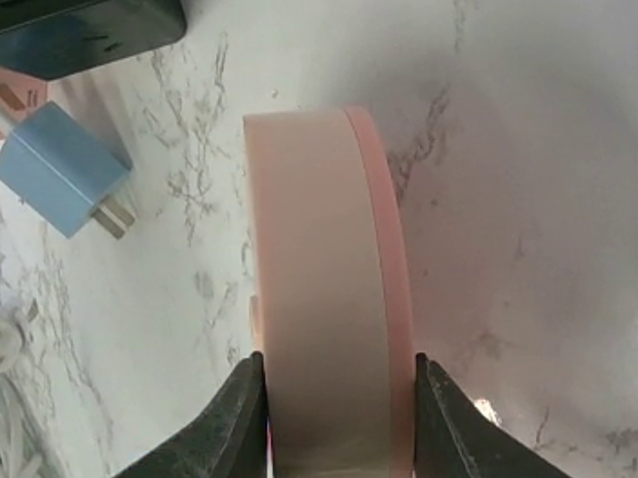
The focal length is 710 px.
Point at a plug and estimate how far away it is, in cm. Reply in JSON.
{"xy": [53, 162], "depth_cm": 28.1}
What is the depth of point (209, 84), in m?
0.250
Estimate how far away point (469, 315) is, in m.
0.196
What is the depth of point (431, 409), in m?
0.119
